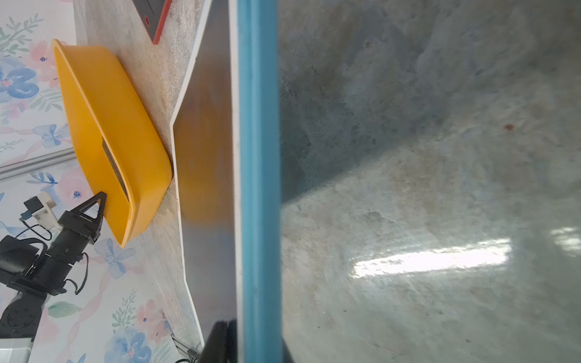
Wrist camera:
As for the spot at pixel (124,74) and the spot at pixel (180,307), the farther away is the spot at pixel (180,307).
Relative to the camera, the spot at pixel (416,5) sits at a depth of 123 millimeters.
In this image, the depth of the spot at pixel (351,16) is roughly 142 millimeters.
